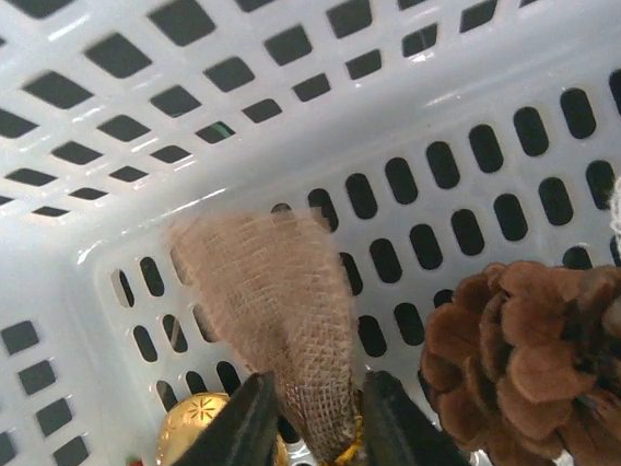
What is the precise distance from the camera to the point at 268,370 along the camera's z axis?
9.1 centimetres

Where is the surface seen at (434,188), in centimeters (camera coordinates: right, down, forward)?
(2.7, -1.0, 9.5)

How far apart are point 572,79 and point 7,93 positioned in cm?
10.0

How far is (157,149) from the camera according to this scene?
0.272ft

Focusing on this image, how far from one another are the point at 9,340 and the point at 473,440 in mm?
102

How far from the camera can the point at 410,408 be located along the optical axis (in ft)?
0.234

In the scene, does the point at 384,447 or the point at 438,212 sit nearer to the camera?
the point at 384,447

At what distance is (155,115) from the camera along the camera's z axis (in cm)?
7.3

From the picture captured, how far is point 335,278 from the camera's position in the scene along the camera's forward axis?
0.092 m

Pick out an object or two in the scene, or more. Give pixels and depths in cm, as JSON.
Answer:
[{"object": "burlap scrap", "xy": [274, 299], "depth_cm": 9.0}, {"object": "basket", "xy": [488, 80], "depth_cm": 8.9}]

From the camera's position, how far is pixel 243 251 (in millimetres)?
92

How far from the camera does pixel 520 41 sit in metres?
0.083

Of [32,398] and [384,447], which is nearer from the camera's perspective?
[384,447]

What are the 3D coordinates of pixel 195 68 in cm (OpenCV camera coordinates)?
(-1.8, -2.5, 6.5)

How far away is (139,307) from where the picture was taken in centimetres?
11.1

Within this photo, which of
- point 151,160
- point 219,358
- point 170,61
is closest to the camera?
point 170,61

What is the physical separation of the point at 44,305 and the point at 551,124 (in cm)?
12.4

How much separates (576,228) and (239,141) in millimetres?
74
